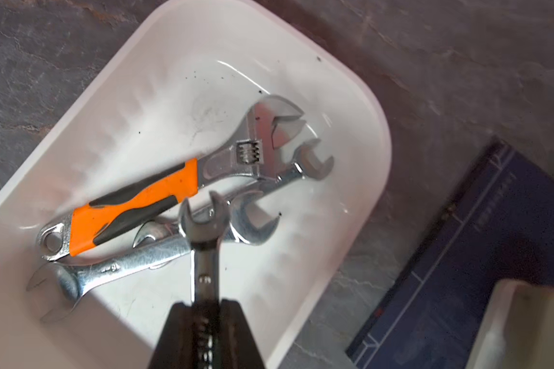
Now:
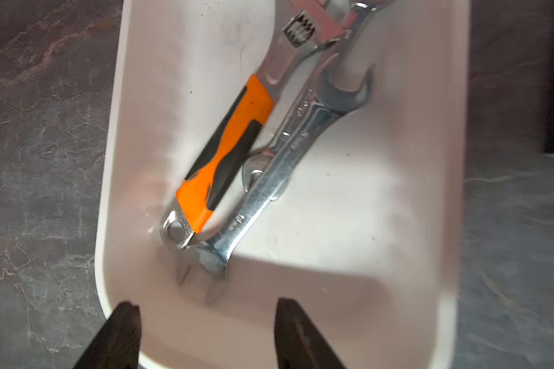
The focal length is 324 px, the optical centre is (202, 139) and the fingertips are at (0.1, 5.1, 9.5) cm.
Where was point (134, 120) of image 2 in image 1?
[77, 127]
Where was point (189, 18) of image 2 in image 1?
[175, 72]
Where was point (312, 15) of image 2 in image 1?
[263, 148]
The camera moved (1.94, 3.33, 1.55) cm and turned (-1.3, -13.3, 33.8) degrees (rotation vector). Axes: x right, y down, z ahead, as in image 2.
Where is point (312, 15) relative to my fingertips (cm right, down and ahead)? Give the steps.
Same point in image 1: (263, 148)
Lens distortion: small, but non-square pixels can throw off triangulation
Depth ≈ 20.3 cm
Right of the camera ≈ 6.9 cm
Down from the camera ≈ -7.3 cm
From the fingertips = (right, down, depth) − fingertips = (6.9, -7.3, 20.3) − (0.1, 5.1, 9.5) = (6.8, -12.4, 10.8) cm
Between the fingers? no
